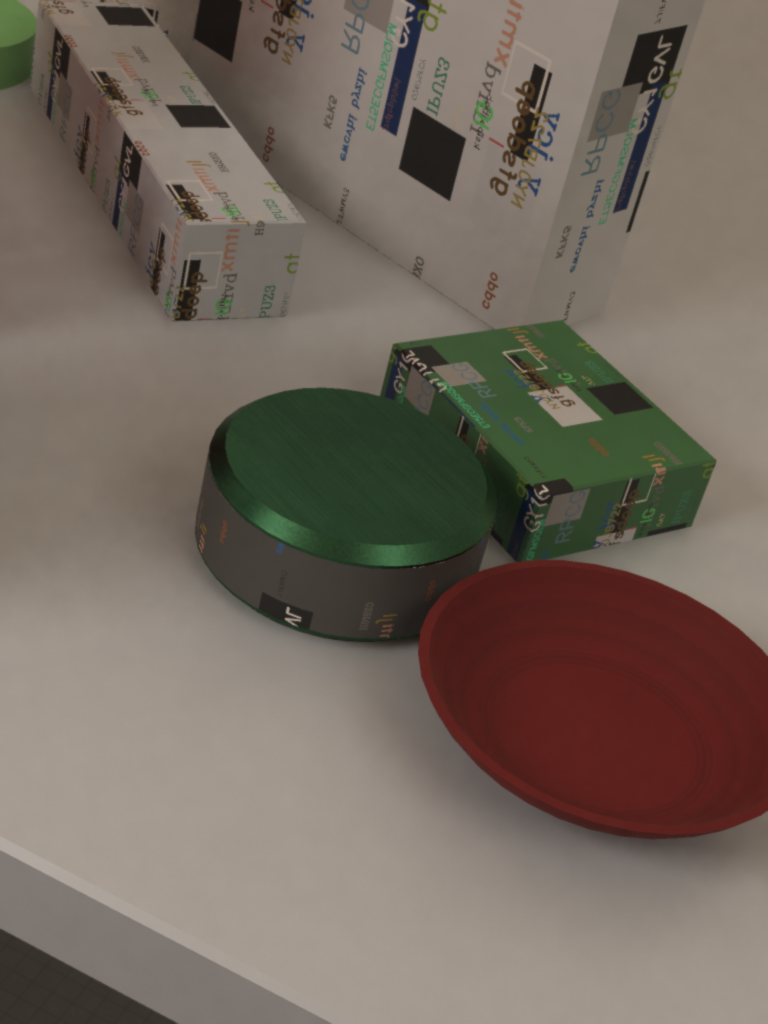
Question: Work out how far the bowl seen at (602, 697) is from the camera's viewpoint. Answer in mm. Roughly is fine.
Answer: ~513 mm.

Question: Of the point at (59, 72) and the point at (224, 555), is the latter farther from the camera?
Answer: No.

Question: please estimate depth for the box seen at (555, 437)
Answer in mm. Roughly is fine.
Answer: ~573 mm.

Question: Give me the range from the camera to the can seen at (341, 512). Answer in mm. Roughly is fine.
Answer: ~505 mm.

Question: What is the depth value of the point at (188, 841)? Answer in mm. Roughly is fine.
Answer: ~443 mm.

